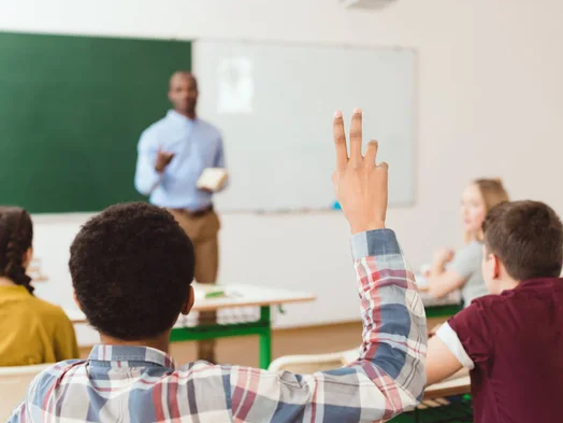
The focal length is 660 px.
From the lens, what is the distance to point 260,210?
16.9 feet

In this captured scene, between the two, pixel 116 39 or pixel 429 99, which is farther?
pixel 429 99

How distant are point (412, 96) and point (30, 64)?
3.04 metres

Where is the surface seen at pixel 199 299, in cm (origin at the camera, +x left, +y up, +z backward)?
(37, -40, -299)

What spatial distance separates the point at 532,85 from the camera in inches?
240

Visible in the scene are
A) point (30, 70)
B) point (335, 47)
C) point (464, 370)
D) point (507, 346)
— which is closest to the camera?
point (507, 346)

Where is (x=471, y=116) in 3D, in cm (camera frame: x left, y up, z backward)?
(-167, 83, -586)

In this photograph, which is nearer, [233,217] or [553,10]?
[233,217]

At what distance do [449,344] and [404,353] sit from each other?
0.72m

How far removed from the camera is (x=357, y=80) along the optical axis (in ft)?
17.8

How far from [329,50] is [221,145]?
154cm

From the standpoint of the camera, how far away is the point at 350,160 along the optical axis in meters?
0.81

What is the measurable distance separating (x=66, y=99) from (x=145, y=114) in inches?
21.4

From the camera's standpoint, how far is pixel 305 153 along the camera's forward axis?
5.31 m

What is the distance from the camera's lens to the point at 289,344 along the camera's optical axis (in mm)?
4919

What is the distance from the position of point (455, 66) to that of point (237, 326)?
362 centimetres

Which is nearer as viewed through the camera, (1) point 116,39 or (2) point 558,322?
(2) point 558,322

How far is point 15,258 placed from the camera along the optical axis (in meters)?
2.07

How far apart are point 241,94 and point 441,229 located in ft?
7.10

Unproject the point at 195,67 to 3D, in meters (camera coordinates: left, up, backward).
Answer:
(0.63, 1.06, -4.87)

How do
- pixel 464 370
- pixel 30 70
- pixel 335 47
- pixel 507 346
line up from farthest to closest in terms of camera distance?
pixel 335 47 → pixel 30 70 → pixel 464 370 → pixel 507 346

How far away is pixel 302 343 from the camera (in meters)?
4.97

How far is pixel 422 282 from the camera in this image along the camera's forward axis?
129 inches
